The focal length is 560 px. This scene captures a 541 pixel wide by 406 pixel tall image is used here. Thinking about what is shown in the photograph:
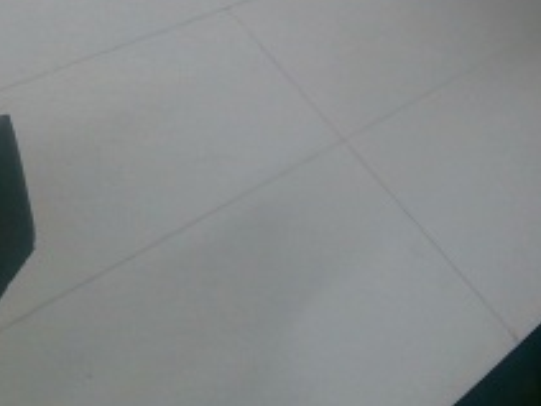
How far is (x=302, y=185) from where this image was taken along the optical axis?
0.759ft

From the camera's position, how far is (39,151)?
0.712 ft

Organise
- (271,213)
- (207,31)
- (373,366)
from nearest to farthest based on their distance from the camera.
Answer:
1. (373,366)
2. (271,213)
3. (207,31)

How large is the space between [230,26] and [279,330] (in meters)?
0.15

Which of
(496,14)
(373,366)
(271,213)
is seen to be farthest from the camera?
(496,14)

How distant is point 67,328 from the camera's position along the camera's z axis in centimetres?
18.7

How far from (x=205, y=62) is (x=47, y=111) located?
0.07 meters

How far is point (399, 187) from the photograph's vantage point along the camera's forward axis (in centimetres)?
24.0

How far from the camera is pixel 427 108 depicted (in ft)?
0.87

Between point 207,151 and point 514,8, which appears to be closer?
point 207,151

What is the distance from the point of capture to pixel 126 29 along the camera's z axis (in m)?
0.26

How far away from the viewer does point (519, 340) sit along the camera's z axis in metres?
0.21

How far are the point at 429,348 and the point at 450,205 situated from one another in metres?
0.07

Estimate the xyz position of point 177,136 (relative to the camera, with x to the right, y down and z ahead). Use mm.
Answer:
(-39, -28, 232)

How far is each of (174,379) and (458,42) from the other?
22.3 centimetres

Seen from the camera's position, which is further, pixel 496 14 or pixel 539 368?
pixel 496 14

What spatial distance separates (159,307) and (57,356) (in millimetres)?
36

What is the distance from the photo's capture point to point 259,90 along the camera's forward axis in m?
0.25

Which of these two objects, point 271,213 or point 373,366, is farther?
point 271,213

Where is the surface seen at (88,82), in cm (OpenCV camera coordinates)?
(-7.9, -5.2, 23.7)

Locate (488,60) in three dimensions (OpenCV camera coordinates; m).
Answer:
(0.115, -0.076, 0.291)

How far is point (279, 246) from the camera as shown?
216 mm

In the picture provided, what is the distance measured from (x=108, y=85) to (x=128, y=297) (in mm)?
97
